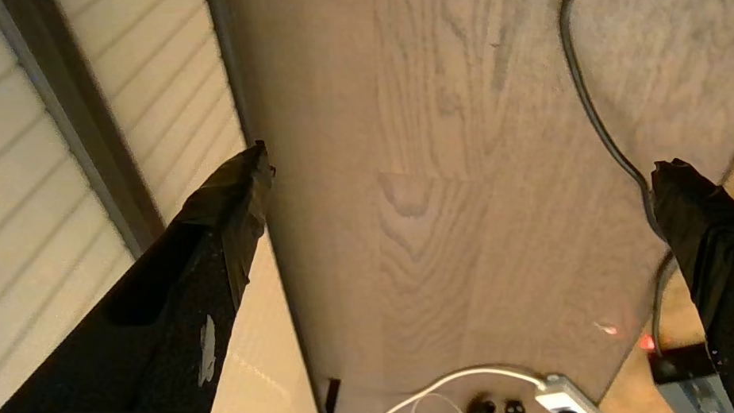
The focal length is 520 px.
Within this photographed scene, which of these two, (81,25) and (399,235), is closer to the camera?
(81,25)

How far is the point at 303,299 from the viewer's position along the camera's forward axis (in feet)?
2.568

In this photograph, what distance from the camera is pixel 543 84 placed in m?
0.457

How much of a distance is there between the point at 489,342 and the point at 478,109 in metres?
0.420

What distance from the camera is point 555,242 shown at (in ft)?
1.961

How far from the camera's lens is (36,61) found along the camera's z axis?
19.6 centimetres

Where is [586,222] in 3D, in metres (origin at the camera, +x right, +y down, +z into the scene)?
(0.248, 0.018, 0.566)

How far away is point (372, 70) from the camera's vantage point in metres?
0.481

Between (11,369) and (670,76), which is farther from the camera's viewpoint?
(670,76)

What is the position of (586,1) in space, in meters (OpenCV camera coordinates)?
(0.177, -0.166, 0.397)

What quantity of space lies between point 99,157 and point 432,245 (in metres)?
0.456

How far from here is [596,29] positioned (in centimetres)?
41.2

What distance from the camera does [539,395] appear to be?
2.700 feet

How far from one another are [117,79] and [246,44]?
240mm

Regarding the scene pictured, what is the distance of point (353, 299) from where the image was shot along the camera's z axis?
75.4 cm

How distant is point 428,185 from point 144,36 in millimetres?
348

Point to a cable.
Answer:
(587, 102)

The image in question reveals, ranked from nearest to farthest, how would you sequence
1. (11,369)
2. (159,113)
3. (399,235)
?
(11,369) < (159,113) < (399,235)
